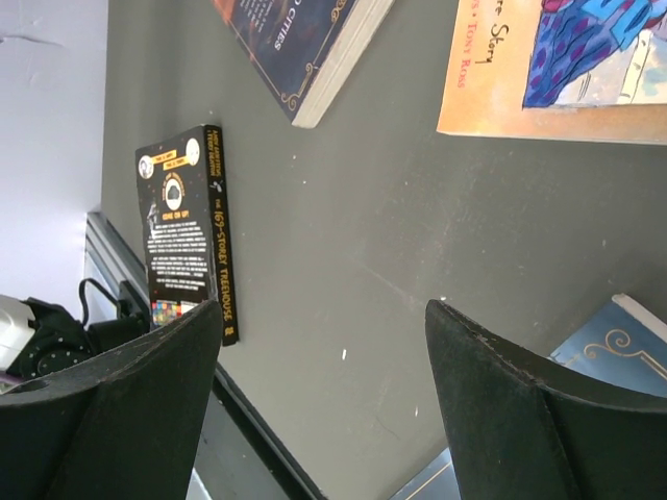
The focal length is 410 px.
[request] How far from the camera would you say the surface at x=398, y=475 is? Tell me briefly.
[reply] The surface at x=398, y=475 lies at roughly 25.3cm from the camera.
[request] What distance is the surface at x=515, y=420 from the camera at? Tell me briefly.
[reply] The depth at the surface at x=515, y=420 is 7.8cm.
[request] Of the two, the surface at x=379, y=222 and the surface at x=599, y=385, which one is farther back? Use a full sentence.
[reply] Comparing the surface at x=379, y=222 with the surface at x=599, y=385, the object at greater depth is the surface at x=379, y=222.
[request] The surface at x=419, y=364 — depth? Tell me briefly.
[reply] The surface at x=419, y=364 sits 23.3cm from the camera.
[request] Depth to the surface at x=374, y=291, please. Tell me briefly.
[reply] The surface at x=374, y=291 appears at a camera distance of 25.2cm.
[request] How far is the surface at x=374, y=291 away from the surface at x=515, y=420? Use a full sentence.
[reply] From the surface at x=374, y=291 to the surface at x=515, y=420 it is 17.4cm.
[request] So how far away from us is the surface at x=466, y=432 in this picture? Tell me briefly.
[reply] The surface at x=466, y=432 is at a depth of 10.5cm.
